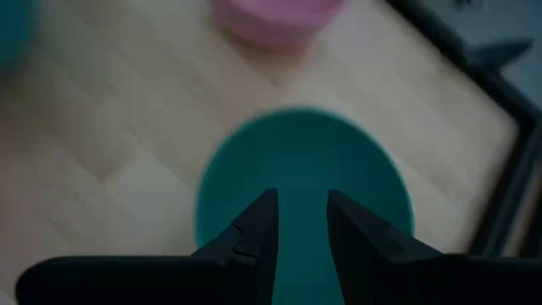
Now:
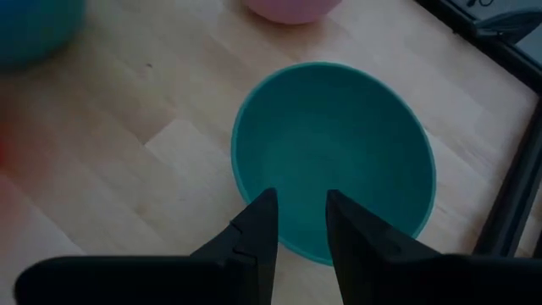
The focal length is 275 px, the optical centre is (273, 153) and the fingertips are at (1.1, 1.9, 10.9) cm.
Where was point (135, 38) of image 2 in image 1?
[93, 56]
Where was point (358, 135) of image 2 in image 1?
[336, 176]
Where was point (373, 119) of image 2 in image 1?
[353, 163]
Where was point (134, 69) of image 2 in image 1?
[90, 93]
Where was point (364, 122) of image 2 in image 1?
[343, 164]
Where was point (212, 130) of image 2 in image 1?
[180, 165]
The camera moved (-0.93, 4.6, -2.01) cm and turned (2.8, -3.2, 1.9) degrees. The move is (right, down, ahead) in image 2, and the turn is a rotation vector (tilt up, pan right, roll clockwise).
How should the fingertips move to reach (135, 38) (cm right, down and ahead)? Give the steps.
In image 1: (93, 56)
Lens distortion: small
Corrected for the turn = (93, 56) rotated by (-2.8, 3.2, -1.9) degrees = (114, 79)
Parallax in y = 79 − 38 = 41 px
Pixels from centre = 79 − 153 = -74 px
Depth = (focal length × move down − pixels from centre × move ahead) / parallax = (275 × 4.6 − (-74) × (-2.01)) / 41 = (1265 − 148.74) / 41 = 1116.26 / 41 = 27.2 cm
Right of the camera ≈ -13.9 cm
Down from the camera ≈ -11.4 cm
From the fingertips = (right, down, depth) − fingertips = (-13.9, -11.4, 27.2) − (1.1, 1.9, 10.9) = (-15.0, -13.3, 16.3) cm
Between the fingers? no
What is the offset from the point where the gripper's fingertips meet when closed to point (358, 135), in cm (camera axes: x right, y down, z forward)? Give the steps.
In image 1: (336, 176)
Lens distortion: small
Corrected for the turn = (336, 176) rotated by (-2.8, 3.2, -1.9) degrees = (354, 188)
Parallax in y = 188 − 135 = 53 px
Pixels from centre = 188 − 153 = 35 px
Depth = (focal length × move down − pixels from centre × move ahead) / parallax = (275 × 4.6 − 35 × (-2.01)) / 53 = (1265 − (-70.35)) / 53 = 1335.35 / 53 = 25.2 cm
Right of the camera = (x − centre x) × depth / focal length = (358 − 273) × 25.2 / 275 = 7.8 cm
Down from the camera = (y − centre y) × depth / focal length = (135 − 153) × 25.2 / 275 = -1.6 cm
From the fingertips = (right, down, depth) − fingertips = (7.8, -1.6, 25.2) − (1.1, 1.9, 10.9) = (6.7, -3.5, 14.3) cm
Between the fingers? no
